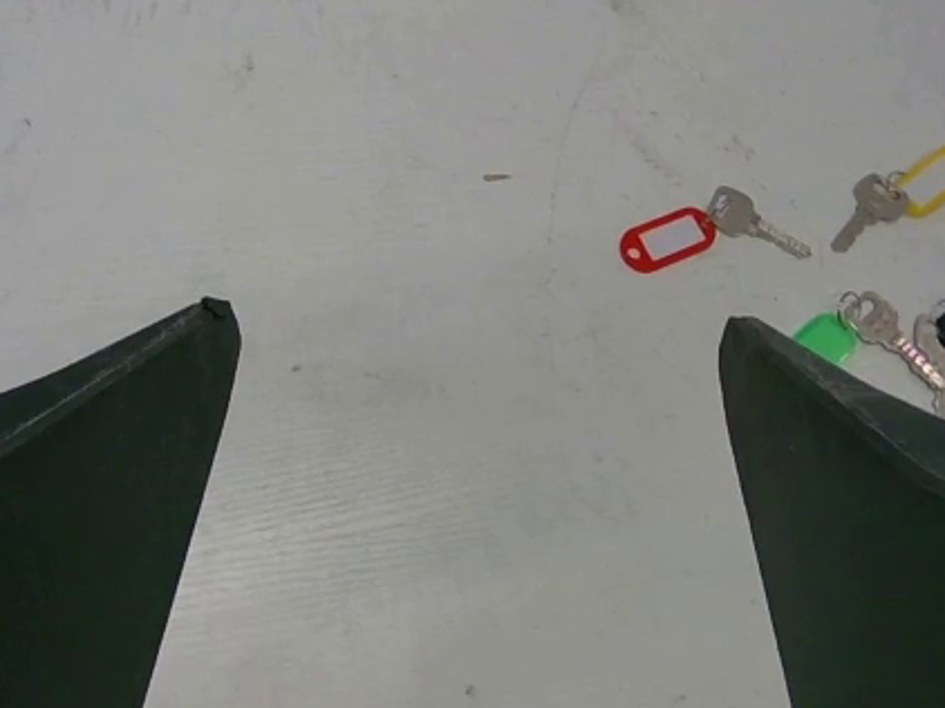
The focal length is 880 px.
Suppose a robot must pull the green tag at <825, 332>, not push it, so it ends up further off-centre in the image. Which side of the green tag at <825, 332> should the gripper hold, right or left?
right
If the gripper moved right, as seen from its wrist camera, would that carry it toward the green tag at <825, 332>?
yes
